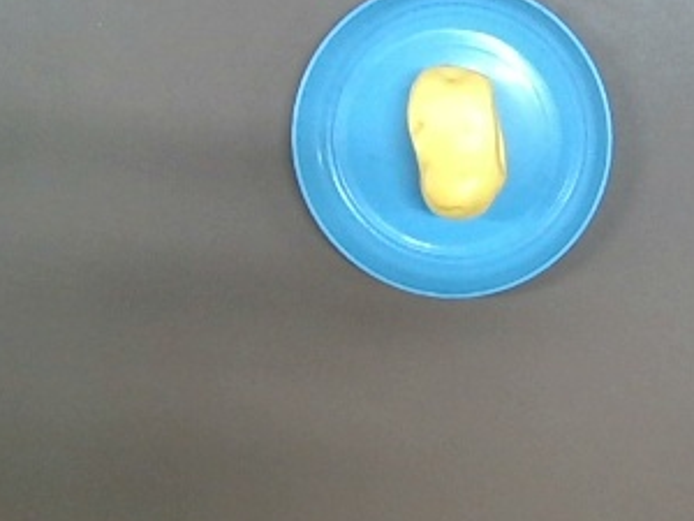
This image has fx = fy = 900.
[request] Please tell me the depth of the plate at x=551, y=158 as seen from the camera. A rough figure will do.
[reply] roughly 54 cm
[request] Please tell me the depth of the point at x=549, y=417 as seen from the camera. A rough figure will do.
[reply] roughly 59 cm
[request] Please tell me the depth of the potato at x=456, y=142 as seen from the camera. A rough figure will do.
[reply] roughly 51 cm
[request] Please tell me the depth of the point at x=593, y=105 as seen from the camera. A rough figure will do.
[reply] roughly 52 cm
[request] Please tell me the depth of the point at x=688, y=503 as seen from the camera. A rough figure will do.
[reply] roughly 58 cm
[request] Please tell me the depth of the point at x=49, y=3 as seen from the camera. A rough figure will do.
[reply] roughly 59 cm
